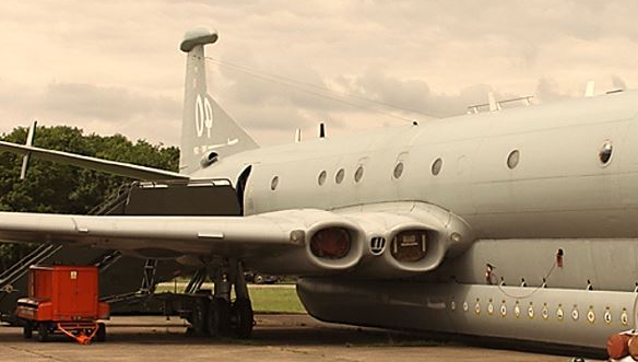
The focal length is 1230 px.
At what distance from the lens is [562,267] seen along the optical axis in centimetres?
1707

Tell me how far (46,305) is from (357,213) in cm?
550

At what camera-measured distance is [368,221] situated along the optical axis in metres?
19.6

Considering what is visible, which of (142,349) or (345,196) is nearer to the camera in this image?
(142,349)

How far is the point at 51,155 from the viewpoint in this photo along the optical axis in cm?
2608

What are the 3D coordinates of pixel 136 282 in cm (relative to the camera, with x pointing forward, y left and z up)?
(2424, 354, -198)

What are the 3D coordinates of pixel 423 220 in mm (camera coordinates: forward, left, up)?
(19549, -1668, -630)

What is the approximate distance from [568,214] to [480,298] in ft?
8.11

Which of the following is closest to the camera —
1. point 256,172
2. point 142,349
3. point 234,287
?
point 142,349

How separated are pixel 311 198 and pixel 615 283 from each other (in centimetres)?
877

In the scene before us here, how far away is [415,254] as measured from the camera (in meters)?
19.5

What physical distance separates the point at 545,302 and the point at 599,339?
1.17 metres

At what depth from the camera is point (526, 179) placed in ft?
57.7

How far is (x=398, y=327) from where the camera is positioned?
2113 centimetres

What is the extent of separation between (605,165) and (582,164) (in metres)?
0.49

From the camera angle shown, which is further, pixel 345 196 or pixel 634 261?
pixel 345 196

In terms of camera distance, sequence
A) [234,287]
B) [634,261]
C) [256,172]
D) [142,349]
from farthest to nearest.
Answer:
1. [256,172]
2. [234,287]
3. [142,349]
4. [634,261]

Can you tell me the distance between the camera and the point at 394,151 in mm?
21600

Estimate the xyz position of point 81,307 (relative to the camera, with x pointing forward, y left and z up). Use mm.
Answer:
(20421, 3858, -2071)

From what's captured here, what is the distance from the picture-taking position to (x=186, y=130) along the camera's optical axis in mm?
31663

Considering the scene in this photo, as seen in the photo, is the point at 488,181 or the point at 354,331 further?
the point at 354,331

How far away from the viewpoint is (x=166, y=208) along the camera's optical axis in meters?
23.2

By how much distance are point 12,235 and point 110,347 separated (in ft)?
7.38
